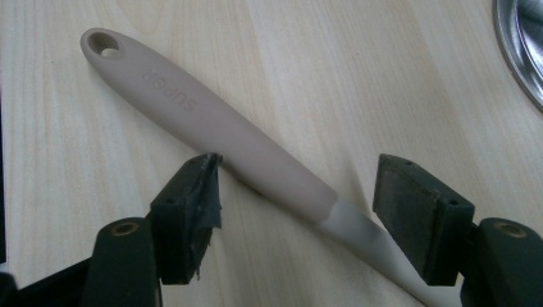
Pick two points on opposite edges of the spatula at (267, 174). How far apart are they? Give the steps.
True size ≈ 1.8 cm
Edge pixels: (257, 189), (285, 151)
Size in the image = √((285 − 257)² + (189 − 151)²) = 47 px
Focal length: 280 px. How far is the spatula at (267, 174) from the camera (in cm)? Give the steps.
Depth = focal length × true size / size in the image = 280 × 1.8 / 47 = 10.7 cm
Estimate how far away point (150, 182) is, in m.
0.112
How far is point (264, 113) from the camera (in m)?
0.122
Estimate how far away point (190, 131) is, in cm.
10.3
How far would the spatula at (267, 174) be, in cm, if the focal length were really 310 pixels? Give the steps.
Depth = focal length × true size / size in the image = 310 × 1.8 / 47 = 11.9 cm
